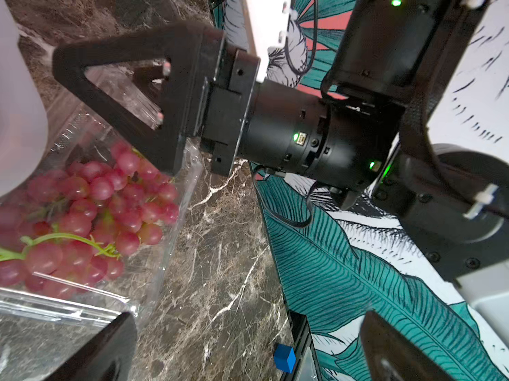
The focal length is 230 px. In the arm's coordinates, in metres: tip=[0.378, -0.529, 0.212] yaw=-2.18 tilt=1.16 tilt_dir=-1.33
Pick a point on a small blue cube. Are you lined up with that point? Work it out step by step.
Small blue cube: at (284, 355)
Where the gripper would land if lowered vertically: (61, 294)
Gap right in the image ~ 0.381 m
Gap up in the image ~ -0.138 m
Image right, in the arm's axes = (cos(yaw), sin(yaw)) = (cos(-2.18), sin(-2.18)) = (-0.572, -0.820)
Image up, in the arm's axes = (-sin(yaw), cos(yaw)) = (0.820, -0.572)
Move = gap right * image right + gap up * image up = 0.381 * (-0.572, -0.820) + (-0.138) * (0.820, -0.572) = (-0.331, -0.233) m
New position = tip + move = (0.378, -0.529) + (-0.331, -0.233) = (0.047, -0.762) m
Length of the move = sqrt((-0.331)**2 + (-0.233)**2) = 0.405 m
Lined up (within 0.02 m)? 0.405 >= 0.02, so no
